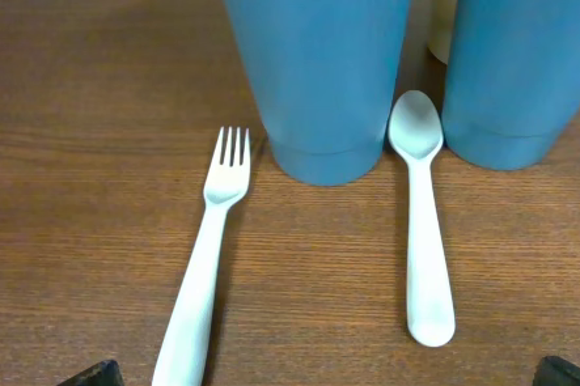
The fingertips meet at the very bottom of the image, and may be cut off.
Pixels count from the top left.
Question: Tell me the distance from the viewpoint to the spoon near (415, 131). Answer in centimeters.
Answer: 25.9

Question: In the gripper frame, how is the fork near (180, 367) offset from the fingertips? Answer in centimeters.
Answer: 6.8 left, 6.5 down, 7.2 forward

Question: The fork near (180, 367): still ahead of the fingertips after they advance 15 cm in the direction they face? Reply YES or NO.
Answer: NO

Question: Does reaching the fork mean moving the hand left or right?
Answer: left

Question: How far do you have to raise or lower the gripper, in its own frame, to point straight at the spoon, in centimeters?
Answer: 1.3 up

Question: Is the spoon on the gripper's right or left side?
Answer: right

